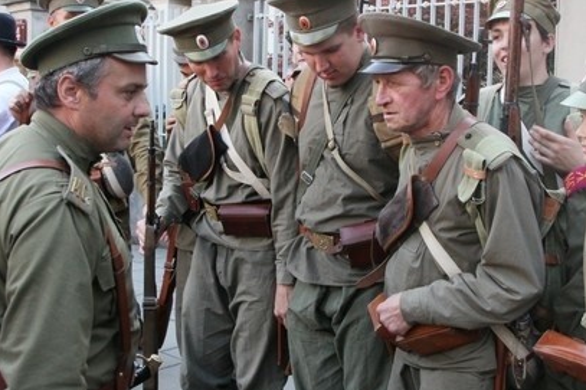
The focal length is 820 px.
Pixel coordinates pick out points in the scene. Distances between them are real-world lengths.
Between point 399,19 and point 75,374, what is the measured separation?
1.52 meters

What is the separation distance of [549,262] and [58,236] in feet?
5.28

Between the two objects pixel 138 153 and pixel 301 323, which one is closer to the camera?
pixel 301 323

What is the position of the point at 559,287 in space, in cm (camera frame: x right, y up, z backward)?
(86, -30, -267)

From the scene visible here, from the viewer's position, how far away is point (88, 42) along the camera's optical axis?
213 centimetres

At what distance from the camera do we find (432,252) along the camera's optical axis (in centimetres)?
267

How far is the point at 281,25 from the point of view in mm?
8336

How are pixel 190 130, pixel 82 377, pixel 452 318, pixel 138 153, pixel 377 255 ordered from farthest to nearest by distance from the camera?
pixel 138 153 → pixel 190 130 → pixel 377 255 → pixel 452 318 → pixel 82 377

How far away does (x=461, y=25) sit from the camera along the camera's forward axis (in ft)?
20.4

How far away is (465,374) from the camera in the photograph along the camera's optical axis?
264cm

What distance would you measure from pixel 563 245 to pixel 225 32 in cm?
160

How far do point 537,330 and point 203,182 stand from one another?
1575 mm

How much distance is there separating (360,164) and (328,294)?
1.67ft

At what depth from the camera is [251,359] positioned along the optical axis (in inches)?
136

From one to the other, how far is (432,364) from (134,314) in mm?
1004

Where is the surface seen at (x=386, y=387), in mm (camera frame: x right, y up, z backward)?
(340, -698, -3018)

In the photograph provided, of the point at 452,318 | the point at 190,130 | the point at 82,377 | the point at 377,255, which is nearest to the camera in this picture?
the point at 82,377

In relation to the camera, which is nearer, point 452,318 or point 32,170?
point 32,170

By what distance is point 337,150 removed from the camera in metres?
3.18

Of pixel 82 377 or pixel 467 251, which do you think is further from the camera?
pixel 467 251

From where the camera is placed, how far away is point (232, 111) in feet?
11.6

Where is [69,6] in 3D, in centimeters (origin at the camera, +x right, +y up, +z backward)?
(-124, 105, -454)

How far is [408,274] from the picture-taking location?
9.02 ft
